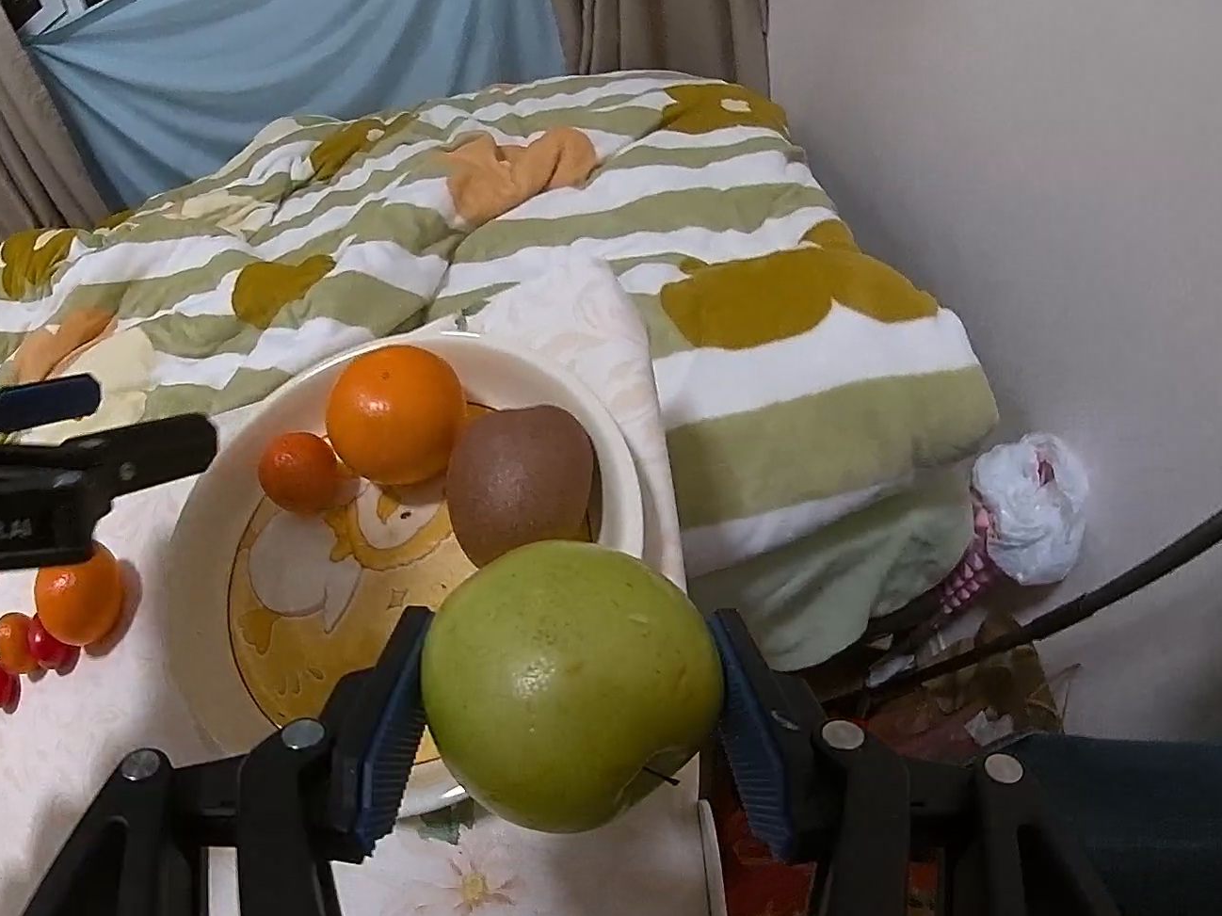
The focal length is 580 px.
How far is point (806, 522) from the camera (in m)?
0.396
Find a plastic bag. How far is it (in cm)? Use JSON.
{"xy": [1029, 485], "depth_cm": 46.0}
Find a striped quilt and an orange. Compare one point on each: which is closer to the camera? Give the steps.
Striped quilt: at (810, 379), depth ≈ 37.9 cm
Orange: at (396, 405), depth ≈ 21.1 cm
Comparison: 21.1 < 37.9
Answer: orange
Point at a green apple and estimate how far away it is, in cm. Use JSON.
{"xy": [569, 672], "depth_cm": 8.4}
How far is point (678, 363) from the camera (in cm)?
42.1
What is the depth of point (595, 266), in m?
0.293
